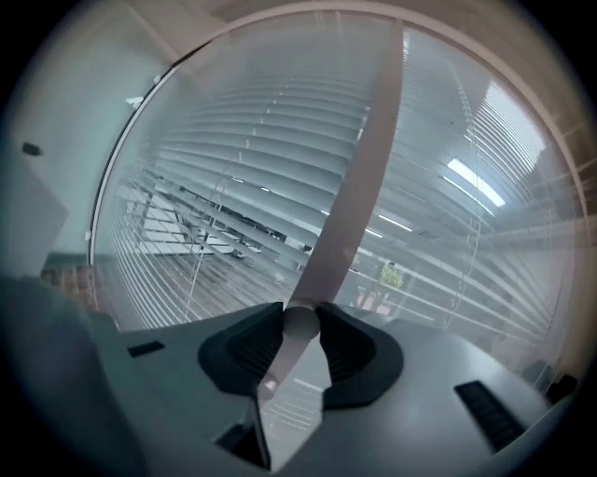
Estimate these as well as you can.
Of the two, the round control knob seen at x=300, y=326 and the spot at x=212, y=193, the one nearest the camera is the round control knob seen at x=300, y=326.
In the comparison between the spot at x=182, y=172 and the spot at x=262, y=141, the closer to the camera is the spot at x=262, y=141.
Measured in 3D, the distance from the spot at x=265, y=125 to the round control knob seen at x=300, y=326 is 0.239 m.
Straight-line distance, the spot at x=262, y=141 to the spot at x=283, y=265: 0.161 m.
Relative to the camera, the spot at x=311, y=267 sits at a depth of 0.107 m.
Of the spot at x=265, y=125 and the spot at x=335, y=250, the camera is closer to the spot at x=335, y=250.
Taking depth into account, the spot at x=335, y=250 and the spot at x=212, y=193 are 0.181 m apart.
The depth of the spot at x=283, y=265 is 0.154 m.
